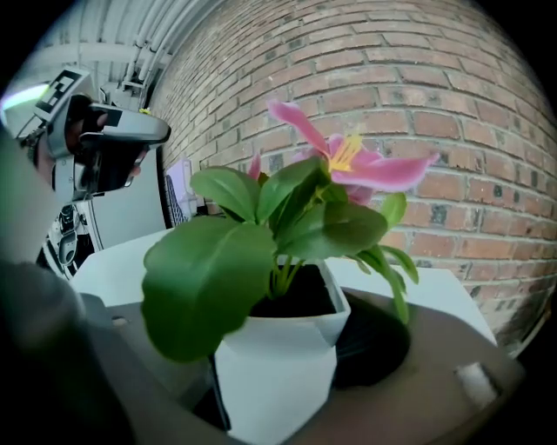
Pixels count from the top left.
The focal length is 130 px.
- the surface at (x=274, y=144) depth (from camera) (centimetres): 30.2
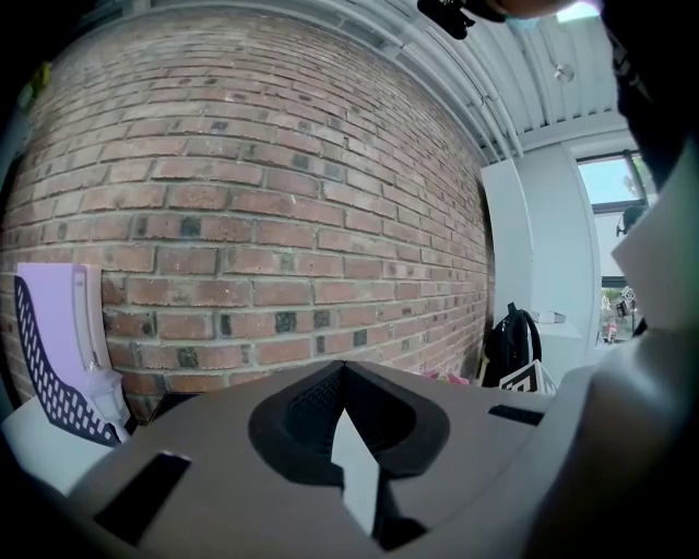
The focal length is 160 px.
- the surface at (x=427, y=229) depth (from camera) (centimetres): 55.6
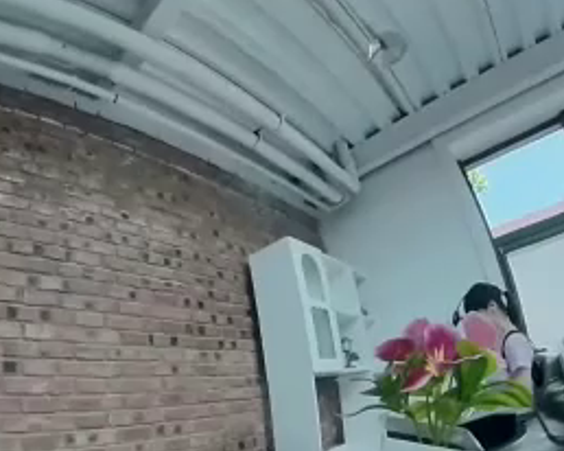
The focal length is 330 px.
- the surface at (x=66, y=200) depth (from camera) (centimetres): 111.0
